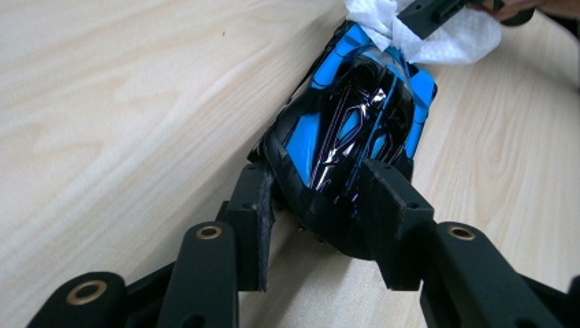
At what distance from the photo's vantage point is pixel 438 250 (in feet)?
0.21

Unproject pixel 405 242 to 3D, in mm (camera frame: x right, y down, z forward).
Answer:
(28, 19, 72)

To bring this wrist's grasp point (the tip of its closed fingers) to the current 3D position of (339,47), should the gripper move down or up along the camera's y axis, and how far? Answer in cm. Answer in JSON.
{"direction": "up", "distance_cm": 5.8}

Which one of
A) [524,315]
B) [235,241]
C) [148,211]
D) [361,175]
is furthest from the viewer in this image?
[148,211]

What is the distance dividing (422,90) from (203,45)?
0.12 m

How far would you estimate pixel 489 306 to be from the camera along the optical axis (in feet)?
0.16

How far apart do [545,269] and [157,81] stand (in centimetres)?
22.3

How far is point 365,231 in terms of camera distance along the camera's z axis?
90mm

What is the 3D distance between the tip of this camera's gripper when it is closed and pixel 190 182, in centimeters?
5.3

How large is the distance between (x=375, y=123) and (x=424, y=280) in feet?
0.17

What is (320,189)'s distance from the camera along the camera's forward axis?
0.305ft

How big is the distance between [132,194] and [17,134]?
0.05 meters

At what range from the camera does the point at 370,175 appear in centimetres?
8.8

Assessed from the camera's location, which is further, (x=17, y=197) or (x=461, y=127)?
(x=461, y=127)

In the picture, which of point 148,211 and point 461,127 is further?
point 461,127

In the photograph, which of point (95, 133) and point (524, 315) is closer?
point (524, 315)

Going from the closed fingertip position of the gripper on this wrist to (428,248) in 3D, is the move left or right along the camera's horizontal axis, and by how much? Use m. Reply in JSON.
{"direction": "right", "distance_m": 0.023}

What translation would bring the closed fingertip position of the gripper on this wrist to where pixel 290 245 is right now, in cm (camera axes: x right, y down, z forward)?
(-1.0, 2.7, 1.0)

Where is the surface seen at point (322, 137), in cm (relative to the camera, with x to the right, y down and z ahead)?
(1.1, -0.9, 9.7)

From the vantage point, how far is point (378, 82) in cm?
10.5

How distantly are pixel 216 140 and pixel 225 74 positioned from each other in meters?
0.04

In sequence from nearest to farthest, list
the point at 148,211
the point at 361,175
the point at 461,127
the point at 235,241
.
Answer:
the point at 235,241 → the point at 361,175 → the point at 148,211 → the point at 461,127

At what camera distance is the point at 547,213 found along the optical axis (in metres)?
0.18

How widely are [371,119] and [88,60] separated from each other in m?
0.13

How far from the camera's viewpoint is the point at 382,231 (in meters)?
0.08

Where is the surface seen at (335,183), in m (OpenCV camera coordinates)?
(0.015, 0.006, 0.094)

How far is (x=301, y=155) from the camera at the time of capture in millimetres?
94
